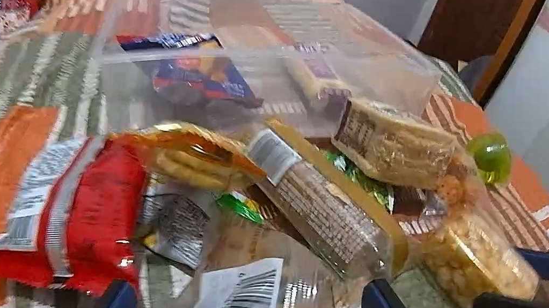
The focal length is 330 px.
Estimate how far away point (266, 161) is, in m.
0.183
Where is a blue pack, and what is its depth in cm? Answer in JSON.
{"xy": [197, 74], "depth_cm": 18.2}
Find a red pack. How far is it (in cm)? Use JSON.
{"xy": [89, 219], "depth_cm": 12.5}
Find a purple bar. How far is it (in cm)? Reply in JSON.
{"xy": [315, 77], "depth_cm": 20.6}
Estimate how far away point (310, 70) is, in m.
0.201
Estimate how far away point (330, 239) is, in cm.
15.4
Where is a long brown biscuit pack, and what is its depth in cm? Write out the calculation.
Position in the image: (326, 213)
Edge pixels: (298, 231), (349, 178)
Size in the image = sqrt((349 - 298)^2 + (231 - 178)^2) = 74 px
Physical size: about 3.8 cm
Depth = focal length * physical size / size in the image = 330 * 3.8 / 74 = 16.9 cm
